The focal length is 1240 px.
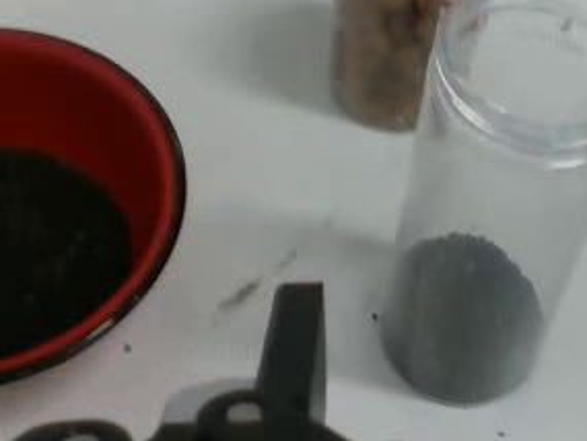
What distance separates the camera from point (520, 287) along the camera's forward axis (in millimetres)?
409

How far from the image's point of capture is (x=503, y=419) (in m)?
0.479

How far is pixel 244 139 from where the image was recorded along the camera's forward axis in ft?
1.807

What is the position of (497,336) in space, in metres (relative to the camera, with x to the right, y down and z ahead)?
(0.072, 0.041, 0.436)

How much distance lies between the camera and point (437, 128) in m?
0.367

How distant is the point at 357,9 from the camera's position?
1.663 feet

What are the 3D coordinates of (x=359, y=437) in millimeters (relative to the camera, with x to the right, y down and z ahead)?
(25, 82, 475)

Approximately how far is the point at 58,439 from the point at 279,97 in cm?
43.6

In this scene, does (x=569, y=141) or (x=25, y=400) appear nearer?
(x=569, y=141)

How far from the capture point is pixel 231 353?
494mm

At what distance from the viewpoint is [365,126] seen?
0.555 metres

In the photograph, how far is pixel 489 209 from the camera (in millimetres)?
375

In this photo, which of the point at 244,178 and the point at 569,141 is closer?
the point at 569,141

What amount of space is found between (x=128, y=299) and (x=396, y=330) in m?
0.102

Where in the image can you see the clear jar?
(509, 202)

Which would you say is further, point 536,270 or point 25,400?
point 25,400

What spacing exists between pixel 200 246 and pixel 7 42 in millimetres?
111

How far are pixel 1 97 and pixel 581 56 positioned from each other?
0.839 feet
